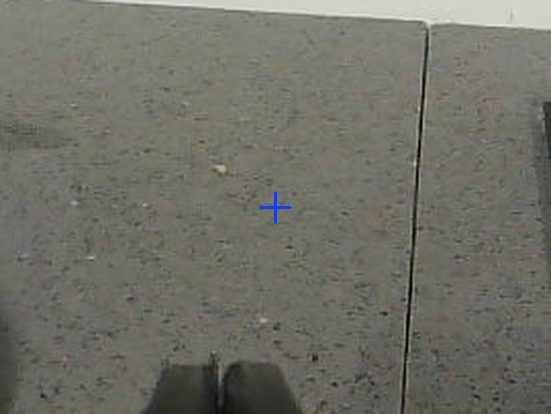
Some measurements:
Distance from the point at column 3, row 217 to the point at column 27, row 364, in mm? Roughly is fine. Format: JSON {"estimate_mm": 100}
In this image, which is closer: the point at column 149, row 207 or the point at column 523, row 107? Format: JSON {"estimate": "point at column 149, row 207"}
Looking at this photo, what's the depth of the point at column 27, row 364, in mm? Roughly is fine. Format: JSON {"estimate_mm": 349}
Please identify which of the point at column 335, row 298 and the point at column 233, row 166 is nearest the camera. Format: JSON {"estimate": "point at column 335, row 298"}
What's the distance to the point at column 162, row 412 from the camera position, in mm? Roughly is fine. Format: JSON {"estimate_mm": 102}
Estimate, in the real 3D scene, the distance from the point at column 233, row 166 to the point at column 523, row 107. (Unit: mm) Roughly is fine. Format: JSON {"estimate_mm": 161}
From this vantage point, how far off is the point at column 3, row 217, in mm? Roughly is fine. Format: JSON {"estimate_mm": 430}
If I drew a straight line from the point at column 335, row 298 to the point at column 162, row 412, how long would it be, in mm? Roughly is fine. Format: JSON {"estimate_mm": 288}
